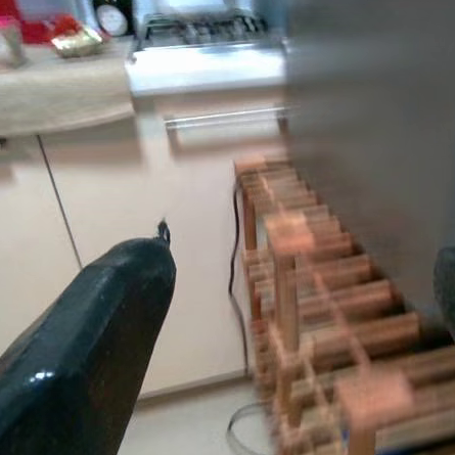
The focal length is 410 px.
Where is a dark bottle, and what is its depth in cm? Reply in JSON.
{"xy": [111, 1], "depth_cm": 94.1}
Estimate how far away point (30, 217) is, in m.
0.675
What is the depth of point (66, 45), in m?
0.672
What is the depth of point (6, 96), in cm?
56.6
